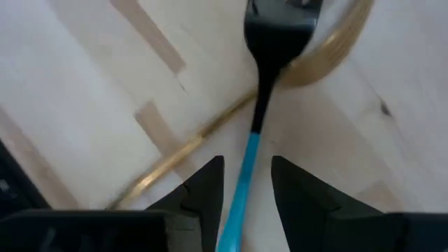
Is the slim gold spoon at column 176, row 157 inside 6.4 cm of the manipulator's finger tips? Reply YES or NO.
YES.
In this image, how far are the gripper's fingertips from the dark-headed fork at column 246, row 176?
0.5 cm.
